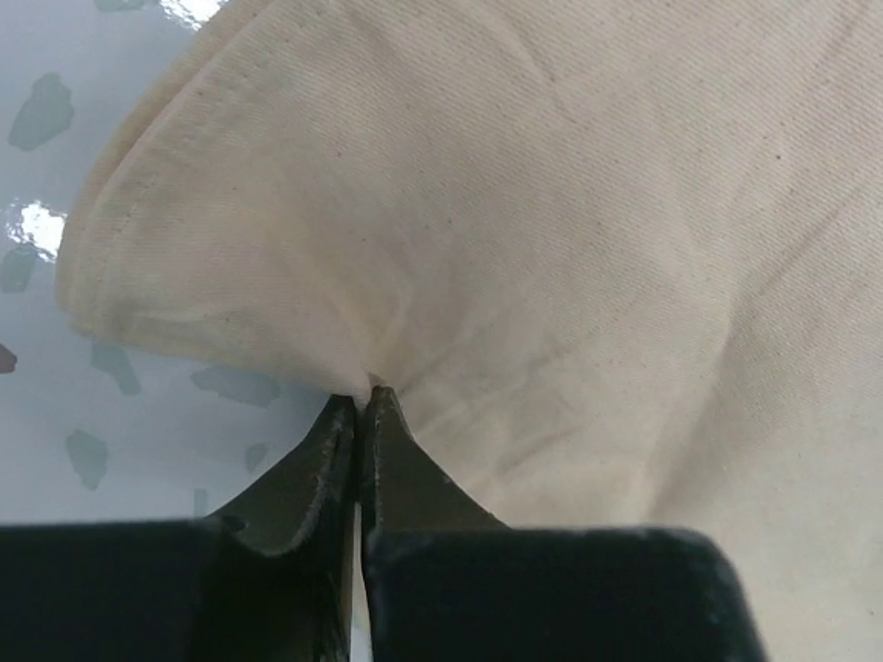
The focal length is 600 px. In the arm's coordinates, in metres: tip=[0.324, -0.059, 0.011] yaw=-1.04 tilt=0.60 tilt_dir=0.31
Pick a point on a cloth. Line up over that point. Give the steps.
Cloth: at (542, 179)
Spot straight below the gripper: (367, 395)
Error right in the image ≈ 0.042 m
Error up in the image ≈ 0.053 m
Image right, in the arm's axes = (cos(yaw), sin(yaw)) = (cos(-1.04), sin(-1.04)) = (0.506, -0.862)
Image up, in the arm's axes = (-sin(yaw), cos(yaw)) = (0.862, 0.506)
Move = error right × image right + error up × image up = 0.042 × (0.506, -0.862) + 0.053 × (0.862, 0.506) = (0.067, -0.009) m
Goal = tip + move = (0.324, -0.059) + (0.067, -0.009) = (0.391, -0.068) m
Length of the move = √(0.067² + (-0.009)²) = 0.068 m
Lined up before the move (within 0.02 m)? 0.068 ≥ 0.02, so no
